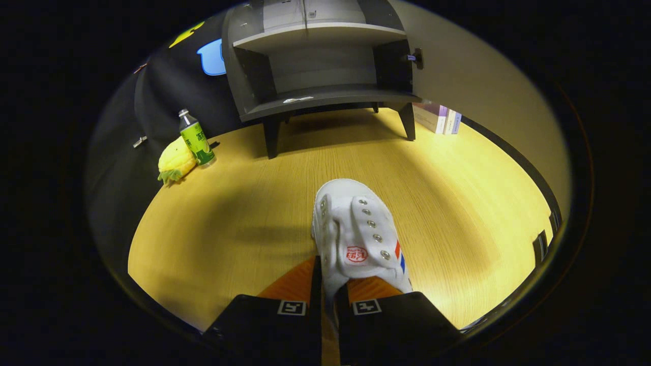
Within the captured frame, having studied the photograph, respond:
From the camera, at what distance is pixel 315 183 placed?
0.27m

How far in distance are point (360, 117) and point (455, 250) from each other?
1.612ft

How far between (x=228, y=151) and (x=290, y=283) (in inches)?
18.57

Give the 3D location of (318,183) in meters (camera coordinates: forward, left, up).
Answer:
(0.265, 0.017, 0.011)

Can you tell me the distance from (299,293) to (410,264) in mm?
130

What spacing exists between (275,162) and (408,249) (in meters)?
0.29

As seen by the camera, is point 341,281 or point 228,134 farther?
point 228,134

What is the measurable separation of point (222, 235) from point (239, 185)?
0.403 feet

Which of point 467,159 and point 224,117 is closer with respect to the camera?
point 467,159

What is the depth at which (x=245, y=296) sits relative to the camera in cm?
6.1

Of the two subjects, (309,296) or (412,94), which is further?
(412,94)

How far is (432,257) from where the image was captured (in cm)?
15.0

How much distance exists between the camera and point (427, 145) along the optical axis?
1.084ft

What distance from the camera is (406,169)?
274mm

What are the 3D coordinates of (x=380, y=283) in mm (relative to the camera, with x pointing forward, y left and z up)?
(85, -32, -68)

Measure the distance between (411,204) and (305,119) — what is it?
0.47m

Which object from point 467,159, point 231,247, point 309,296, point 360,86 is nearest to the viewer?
point 309,296

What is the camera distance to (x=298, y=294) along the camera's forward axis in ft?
0.25

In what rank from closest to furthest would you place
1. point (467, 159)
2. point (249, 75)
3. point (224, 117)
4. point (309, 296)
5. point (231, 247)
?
point (309, 296) < point (231, 247) < point (249, 75) < point (467, 159) < point (224, 117)

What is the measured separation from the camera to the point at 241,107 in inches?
9.12

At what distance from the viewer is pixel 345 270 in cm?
9.5

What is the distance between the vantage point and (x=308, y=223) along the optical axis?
0.678 ft

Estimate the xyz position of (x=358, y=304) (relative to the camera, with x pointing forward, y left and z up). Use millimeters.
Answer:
(62, -14, -64)
